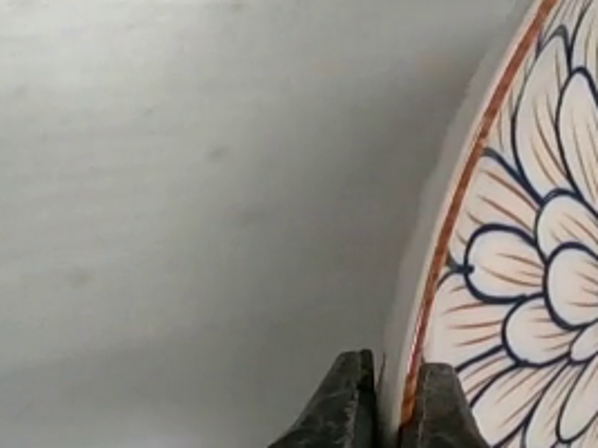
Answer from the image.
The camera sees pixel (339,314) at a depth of two hundred one millimetres.
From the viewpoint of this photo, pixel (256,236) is one hundred ninety-one millimetres away.
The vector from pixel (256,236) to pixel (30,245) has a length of forty-four millimetres.
